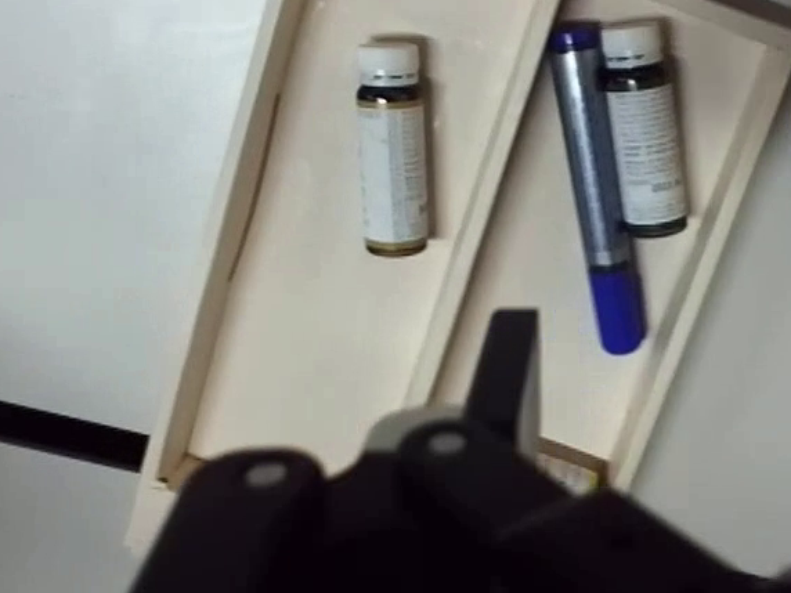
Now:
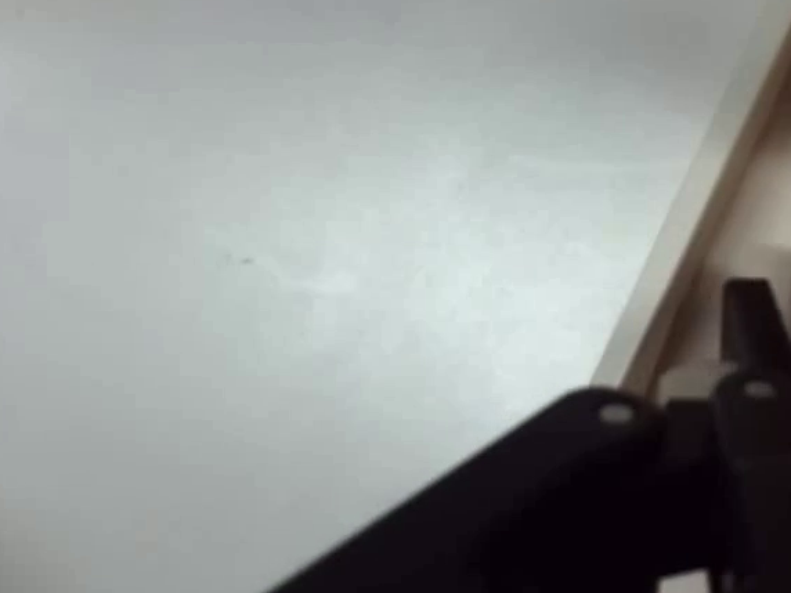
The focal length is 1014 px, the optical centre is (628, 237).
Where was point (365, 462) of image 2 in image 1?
[123, 200]
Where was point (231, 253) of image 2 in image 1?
[11, 93]
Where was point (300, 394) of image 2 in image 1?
[75, 169]
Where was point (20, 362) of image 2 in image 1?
out of view
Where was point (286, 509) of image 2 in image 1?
[83, 232]
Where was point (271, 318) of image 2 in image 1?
[46, 128]
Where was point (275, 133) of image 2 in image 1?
[20, 20]
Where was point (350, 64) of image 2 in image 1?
out of view
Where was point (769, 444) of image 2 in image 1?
on the gripper
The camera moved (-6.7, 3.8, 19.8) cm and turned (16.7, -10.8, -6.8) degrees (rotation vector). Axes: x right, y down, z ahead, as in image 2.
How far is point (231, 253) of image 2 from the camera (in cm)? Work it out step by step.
Match in image 1: (11, 93)
Lens distortion: small
Without the rotation = (11, 93) rotated by (-16.7, 10.8, 6.8) degrees = (254, 335)
Shift in y = 335 − 253 = 82 px
Pixels from centre = 335 − 237 = 98 px
Depth = (focal length × move down − pixels from centre × move ahead) ÷ shift = (1014 × 3.8 − 98 × 19.8) ÷ 82 = (3853.2 − 1940.4) ÷ 82 = 1912.8 ÷ 82 = 23.3 cm
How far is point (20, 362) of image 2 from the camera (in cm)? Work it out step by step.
Match in image 1: out of view, so can't triangulate
Depth by eye ≈ 23.6 cm
